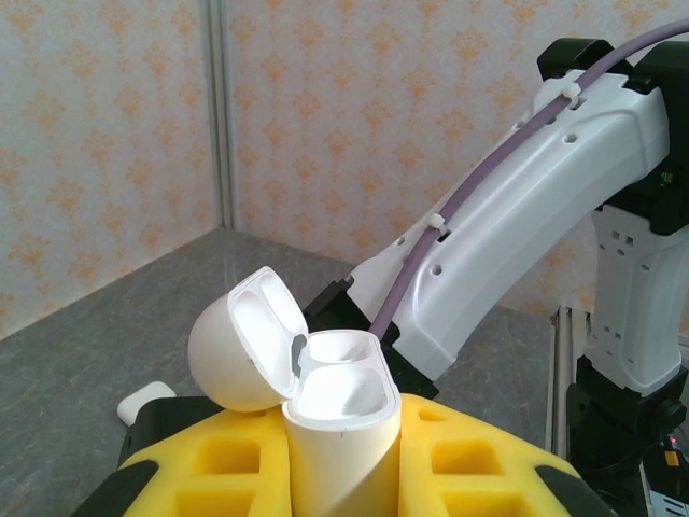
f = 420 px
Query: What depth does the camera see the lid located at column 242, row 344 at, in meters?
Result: 0.065
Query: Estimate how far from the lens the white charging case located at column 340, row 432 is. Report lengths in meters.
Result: 0.065
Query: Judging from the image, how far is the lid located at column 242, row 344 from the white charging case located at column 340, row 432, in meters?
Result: 0.020
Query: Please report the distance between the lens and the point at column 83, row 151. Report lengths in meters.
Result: 0.659
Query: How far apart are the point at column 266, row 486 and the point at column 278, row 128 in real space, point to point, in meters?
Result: 0.862
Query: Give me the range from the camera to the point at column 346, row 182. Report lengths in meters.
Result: 0.841
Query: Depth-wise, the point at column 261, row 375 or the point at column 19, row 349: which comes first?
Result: point at column 261, row 375
